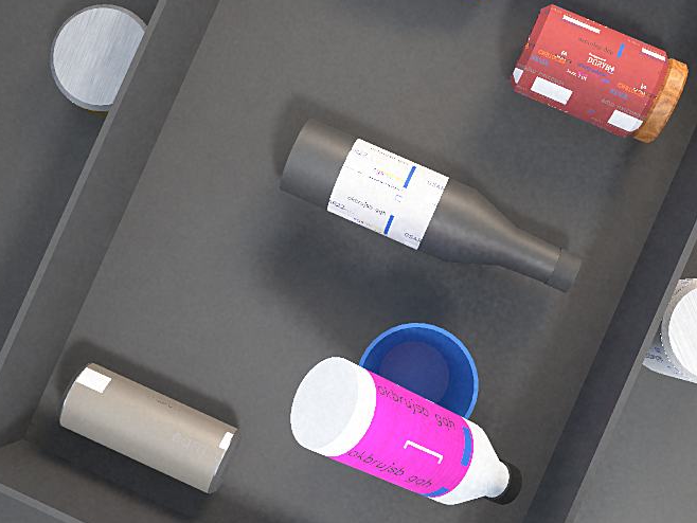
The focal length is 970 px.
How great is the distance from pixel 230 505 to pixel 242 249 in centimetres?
20.4

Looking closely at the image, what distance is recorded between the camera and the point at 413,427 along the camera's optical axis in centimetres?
59.8

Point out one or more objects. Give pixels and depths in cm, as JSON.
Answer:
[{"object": "jar", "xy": [599, 74], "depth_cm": 70.5}, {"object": "bottle", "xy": [415, 205], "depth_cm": 71.5}]

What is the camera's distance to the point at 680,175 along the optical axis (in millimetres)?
748

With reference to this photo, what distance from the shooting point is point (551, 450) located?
763mm

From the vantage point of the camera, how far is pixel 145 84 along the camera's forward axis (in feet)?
2.302

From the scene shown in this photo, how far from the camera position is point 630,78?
703 mm

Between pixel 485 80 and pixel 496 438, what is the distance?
0.932 feet

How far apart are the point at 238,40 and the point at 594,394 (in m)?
0.393

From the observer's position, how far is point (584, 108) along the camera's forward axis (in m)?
0.722

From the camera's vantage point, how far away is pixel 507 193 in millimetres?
772

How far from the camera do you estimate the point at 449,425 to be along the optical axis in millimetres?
625

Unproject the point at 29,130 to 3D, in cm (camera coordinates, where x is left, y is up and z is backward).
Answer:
(26.2, 10.7, -79.3)

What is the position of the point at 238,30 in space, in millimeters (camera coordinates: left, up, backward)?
(89, 188, -786)

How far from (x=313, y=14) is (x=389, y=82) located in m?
0.083
